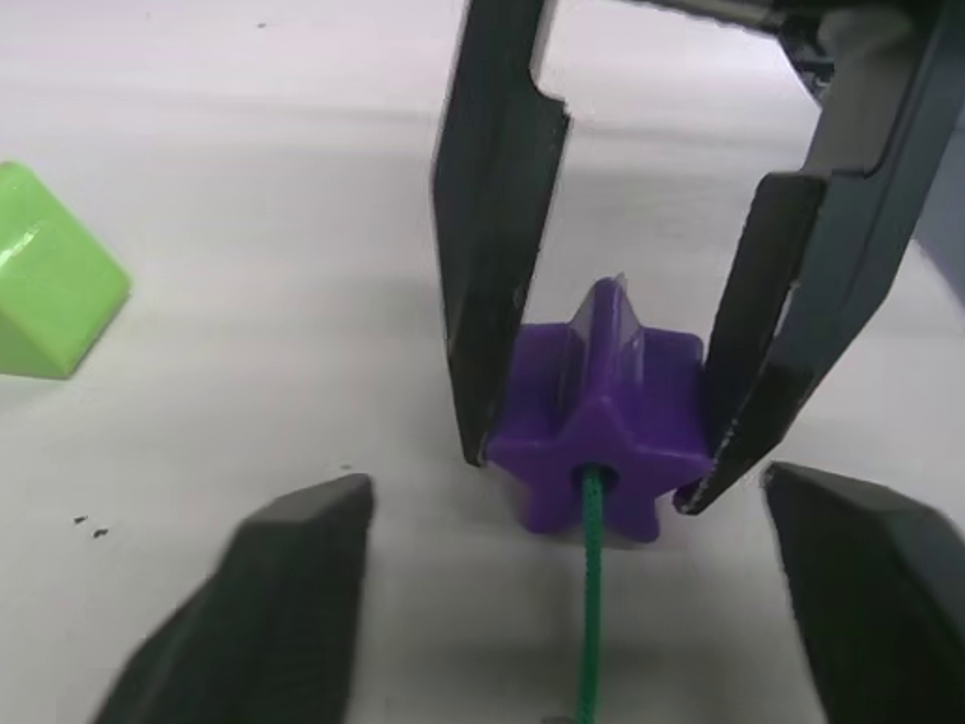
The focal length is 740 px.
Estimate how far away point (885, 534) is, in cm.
7.0
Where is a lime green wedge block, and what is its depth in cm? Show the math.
Location: (8, 277)
Endpoints: (18, 163), (18, 375)
Size in pixels = 375 - 163 = 212 px
Actual size ≈ 4.0 cm
Depth = focal length · actual size / size in pixels = 740 · 4.0 / 212 = 14.0 cm
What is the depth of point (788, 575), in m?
0.086
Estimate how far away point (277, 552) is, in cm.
7.0
